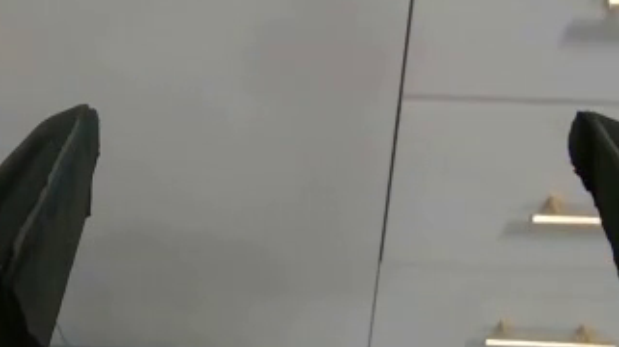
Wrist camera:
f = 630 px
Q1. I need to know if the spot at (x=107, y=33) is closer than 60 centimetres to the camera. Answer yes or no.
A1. yes

